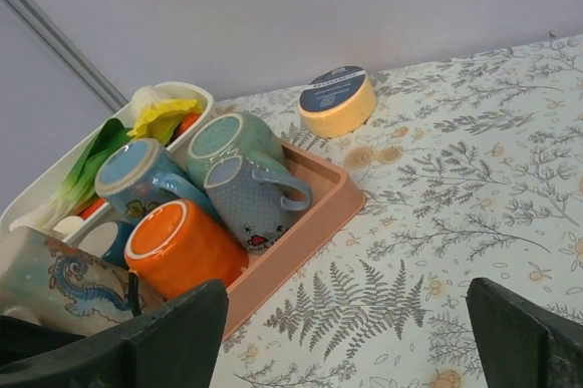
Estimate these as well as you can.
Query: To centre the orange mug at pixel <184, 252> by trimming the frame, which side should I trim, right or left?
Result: right
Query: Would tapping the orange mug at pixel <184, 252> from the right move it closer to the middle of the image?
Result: no
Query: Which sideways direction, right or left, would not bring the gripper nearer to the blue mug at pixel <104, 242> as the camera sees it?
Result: right
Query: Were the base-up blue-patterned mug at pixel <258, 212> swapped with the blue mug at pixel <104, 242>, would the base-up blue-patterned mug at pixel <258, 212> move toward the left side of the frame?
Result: yes
